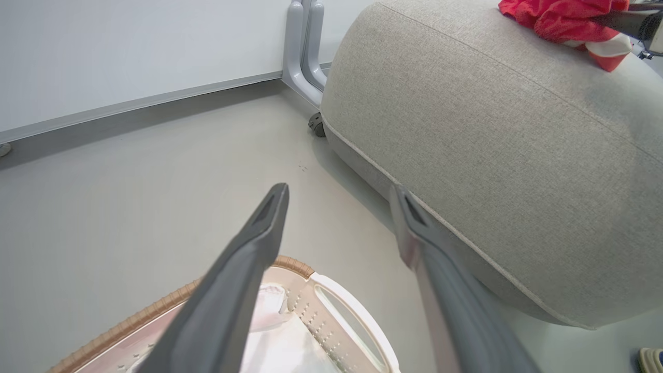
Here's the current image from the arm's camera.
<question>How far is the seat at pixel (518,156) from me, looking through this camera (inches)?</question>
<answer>Approximately 11.2 in.</answer>
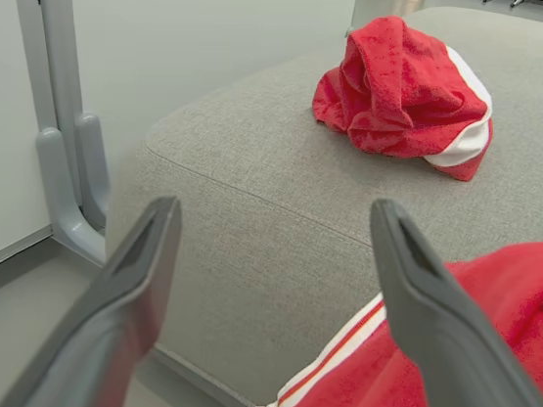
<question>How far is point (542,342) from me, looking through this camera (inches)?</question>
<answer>Approximately 4.3 in.</answer>
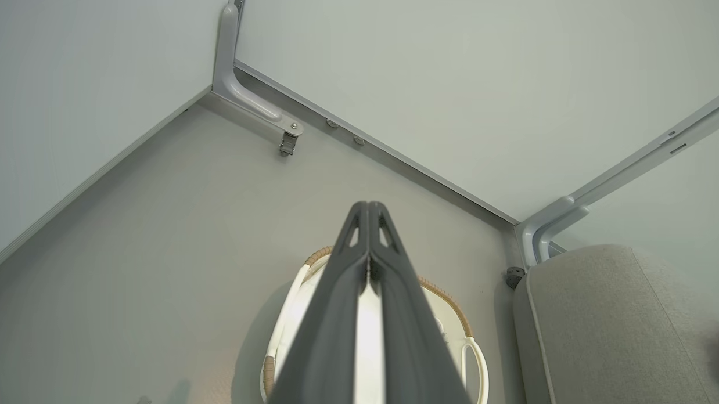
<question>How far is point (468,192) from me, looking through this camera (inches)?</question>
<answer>Approximately 32.6 in.</answer>
